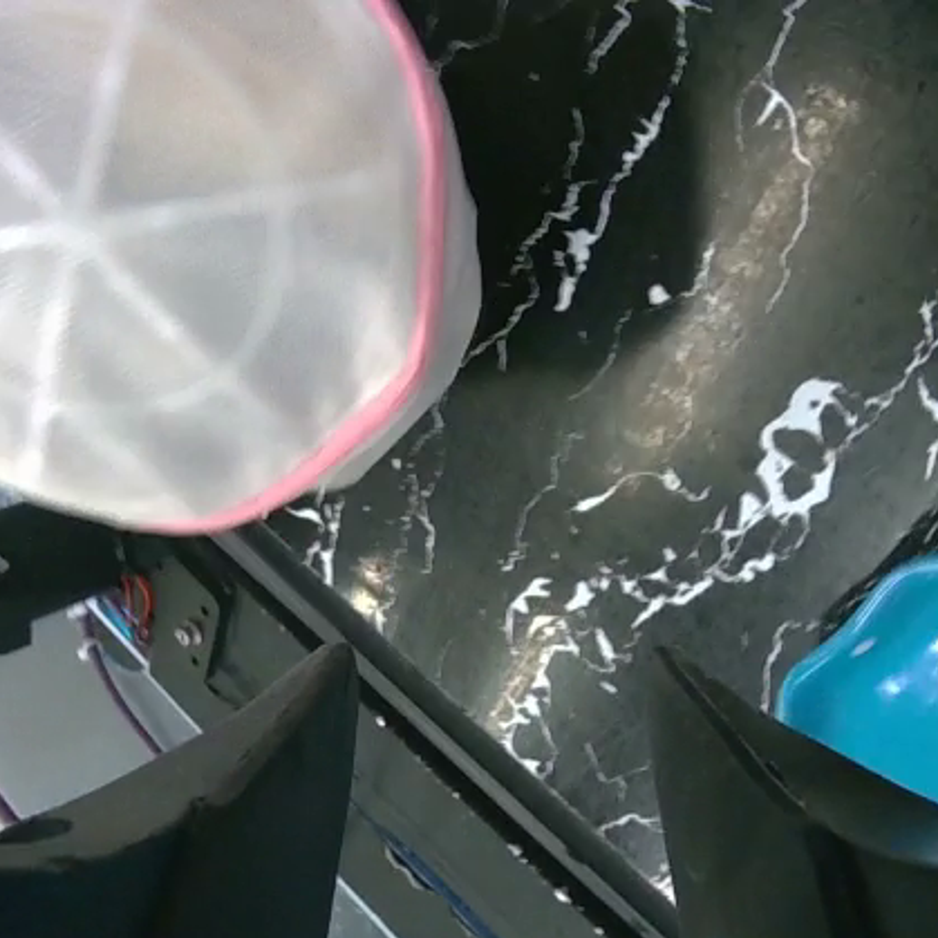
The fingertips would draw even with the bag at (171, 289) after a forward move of 88 millimeters.
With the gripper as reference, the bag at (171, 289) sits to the left.
